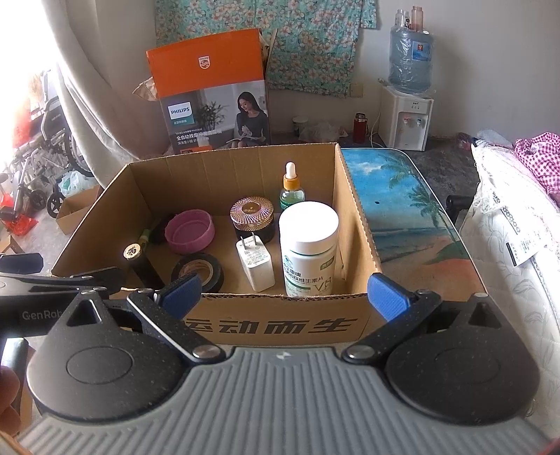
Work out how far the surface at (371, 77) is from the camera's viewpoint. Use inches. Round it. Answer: 57
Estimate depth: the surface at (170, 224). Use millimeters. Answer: 373
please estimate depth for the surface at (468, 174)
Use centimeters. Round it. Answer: 128
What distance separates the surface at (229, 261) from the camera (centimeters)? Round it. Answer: 34
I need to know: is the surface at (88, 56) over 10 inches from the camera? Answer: yes
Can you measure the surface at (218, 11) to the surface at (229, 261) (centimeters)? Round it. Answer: 161
